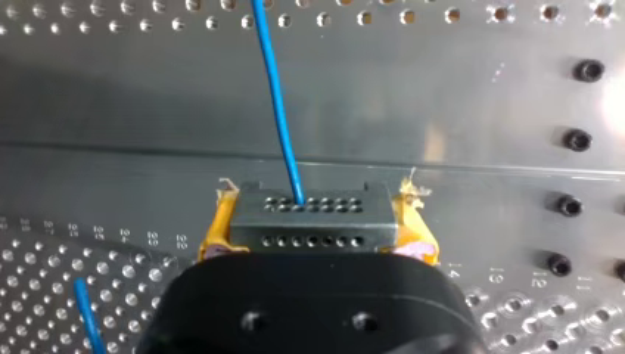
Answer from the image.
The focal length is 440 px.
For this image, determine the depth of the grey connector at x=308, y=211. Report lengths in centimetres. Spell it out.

Eleven centimetres.

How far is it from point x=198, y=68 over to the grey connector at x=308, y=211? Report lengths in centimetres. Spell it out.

Sixteen centimetres.

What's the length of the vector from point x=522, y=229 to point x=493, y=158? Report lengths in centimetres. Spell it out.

Four centimetres.

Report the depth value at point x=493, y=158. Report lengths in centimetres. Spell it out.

Twenty-one centimetres.

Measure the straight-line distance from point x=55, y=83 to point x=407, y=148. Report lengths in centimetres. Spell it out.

Twenty-one centimetres.

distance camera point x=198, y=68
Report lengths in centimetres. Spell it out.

Twenty-four centimetres.

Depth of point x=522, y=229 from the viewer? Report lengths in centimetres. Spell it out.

Twenty-two centimetres.

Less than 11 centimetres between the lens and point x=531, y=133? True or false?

False.

